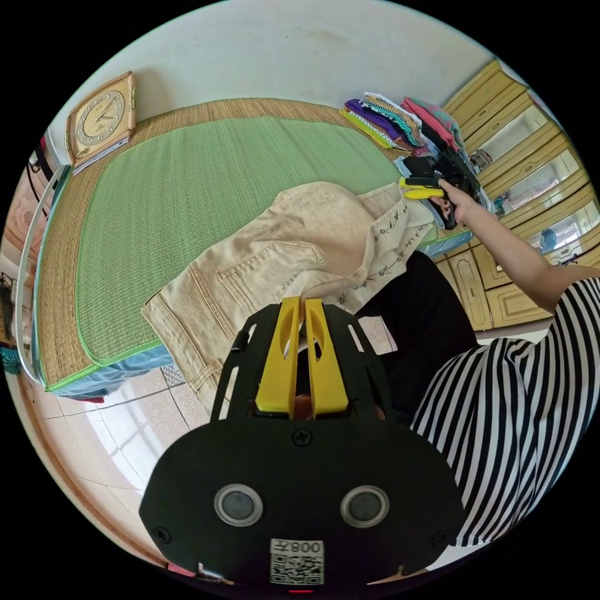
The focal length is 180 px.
The distance from the camera to pixel column 180, row 244 is 0.303 m.
The camera sees pixel column 359, row 248 at a depth of 0.423 m.
From the lens, pixel column 190, row 422 is about 0.752 m away.
Comparing how far pixel column 271, row 259 and pixel column 411, row 245 are from the camera, the nearer is pixel column 271, row 259.
From where the picture was taken, pixel column 265, row 394 is about 0.065 m away.
The distance between the lens and pixel column 327, row 409 is 0.061 m.
Measured in 3D, the distance from pixel column 327, row 409 to pixel column 411, row 245 is 0.601 m.
